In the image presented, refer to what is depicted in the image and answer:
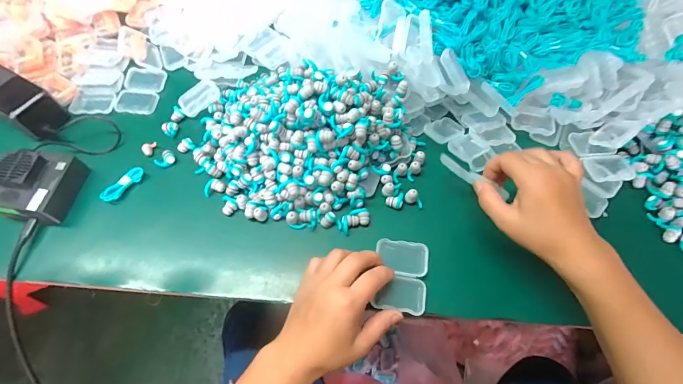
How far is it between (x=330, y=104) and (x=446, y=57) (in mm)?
151

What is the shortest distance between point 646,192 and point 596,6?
0.249 metres

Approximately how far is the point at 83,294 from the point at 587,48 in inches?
53.45

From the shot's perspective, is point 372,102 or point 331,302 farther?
point 372,102

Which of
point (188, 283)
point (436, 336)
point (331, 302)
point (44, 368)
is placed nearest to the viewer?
point (331, 302)

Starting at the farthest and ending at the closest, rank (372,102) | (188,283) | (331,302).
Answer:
(372,102)
(188,283)
(331,302)

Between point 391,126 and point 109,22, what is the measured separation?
489 mm

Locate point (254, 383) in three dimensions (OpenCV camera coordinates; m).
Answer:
(-0.076, 0.166, 0.303)

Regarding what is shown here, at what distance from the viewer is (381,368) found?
915mm

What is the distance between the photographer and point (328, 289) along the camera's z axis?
0.319 metres

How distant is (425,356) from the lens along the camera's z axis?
0.833m

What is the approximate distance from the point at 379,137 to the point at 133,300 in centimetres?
103.7

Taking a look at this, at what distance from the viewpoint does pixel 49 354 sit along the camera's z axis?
98.4 centimetres

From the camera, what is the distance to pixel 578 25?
0.460 m

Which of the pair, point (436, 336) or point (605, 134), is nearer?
point (605, 134)

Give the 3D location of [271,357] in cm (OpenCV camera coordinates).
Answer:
(-6.3, 14.7, 31.1)

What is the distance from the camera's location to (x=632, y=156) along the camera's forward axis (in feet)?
1.505

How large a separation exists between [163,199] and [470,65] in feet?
1.354

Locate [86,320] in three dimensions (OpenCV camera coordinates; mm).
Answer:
(-755, 381, 1036)

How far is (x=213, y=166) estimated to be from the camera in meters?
0.431

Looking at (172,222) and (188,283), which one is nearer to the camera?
(188,283)

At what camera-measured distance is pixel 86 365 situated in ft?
3.227

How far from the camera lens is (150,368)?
99.5cm
